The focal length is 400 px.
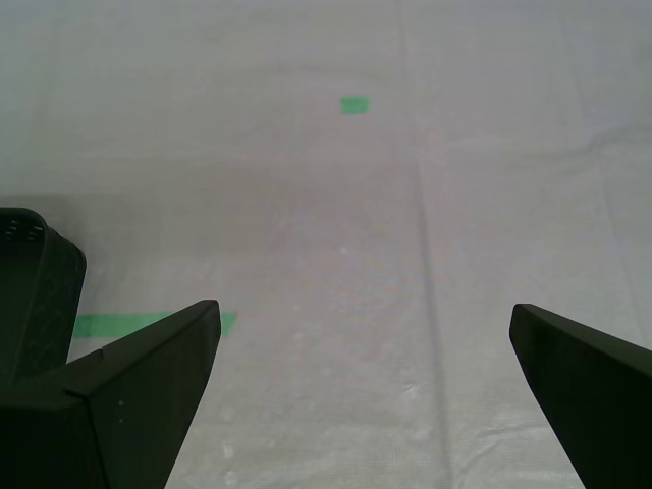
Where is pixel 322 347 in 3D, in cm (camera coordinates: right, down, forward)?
(-0.8, 8.0, 31.2)

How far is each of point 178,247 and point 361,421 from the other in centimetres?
20.7

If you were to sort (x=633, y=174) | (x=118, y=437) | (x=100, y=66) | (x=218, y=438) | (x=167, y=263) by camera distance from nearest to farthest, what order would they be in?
(x=118, y=437), (x=218, y=438), (x=167, y=263), (x=633, y=174), (x=100, y=66)

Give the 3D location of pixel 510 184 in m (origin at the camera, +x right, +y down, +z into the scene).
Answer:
(0.165, -0.058, 0.361)

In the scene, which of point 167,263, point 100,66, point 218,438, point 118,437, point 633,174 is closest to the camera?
point 118,437

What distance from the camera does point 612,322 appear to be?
0.323 m

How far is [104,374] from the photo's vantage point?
0.208ft

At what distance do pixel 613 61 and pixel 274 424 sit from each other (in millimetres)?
485

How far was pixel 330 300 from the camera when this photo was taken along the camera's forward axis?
1.066 ft

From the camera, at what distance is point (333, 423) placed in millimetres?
295

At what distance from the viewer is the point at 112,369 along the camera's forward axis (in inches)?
2.57

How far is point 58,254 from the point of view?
29.3cm

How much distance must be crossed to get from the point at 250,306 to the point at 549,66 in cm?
38.5

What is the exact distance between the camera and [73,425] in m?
0.054

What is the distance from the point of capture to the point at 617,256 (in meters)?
0.343

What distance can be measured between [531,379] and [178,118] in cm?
37.9

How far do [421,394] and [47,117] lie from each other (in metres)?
0.427

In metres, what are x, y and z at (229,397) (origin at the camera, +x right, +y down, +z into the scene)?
(-0.078, 0.115, 0.300)

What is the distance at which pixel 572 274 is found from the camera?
337 millimetres

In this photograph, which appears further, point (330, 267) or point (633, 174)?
point (633, 174)

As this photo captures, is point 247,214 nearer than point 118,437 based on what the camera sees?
No

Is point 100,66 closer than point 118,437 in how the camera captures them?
No

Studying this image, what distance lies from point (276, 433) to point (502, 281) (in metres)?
0.219
